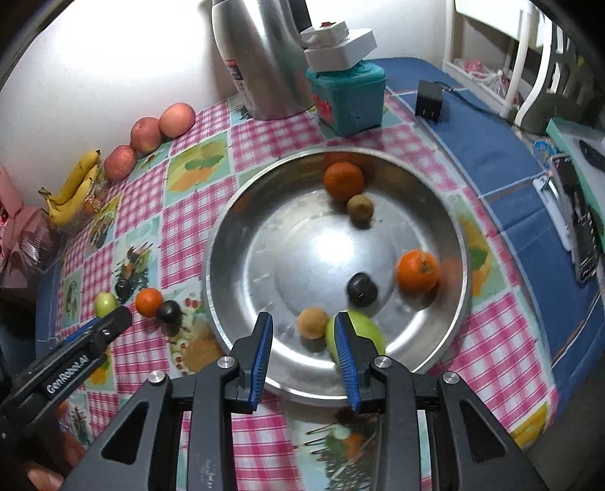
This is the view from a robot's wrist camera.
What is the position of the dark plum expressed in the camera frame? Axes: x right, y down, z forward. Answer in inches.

[1.9, 0.9, 7.0]

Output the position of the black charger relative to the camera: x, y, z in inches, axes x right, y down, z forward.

[6.9, -8.6, 8.9]

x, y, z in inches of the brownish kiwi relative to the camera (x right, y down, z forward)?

[2.1, -1.9, 7.9]

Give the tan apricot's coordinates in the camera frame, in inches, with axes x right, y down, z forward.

[0.3, 1.9, 7.0]

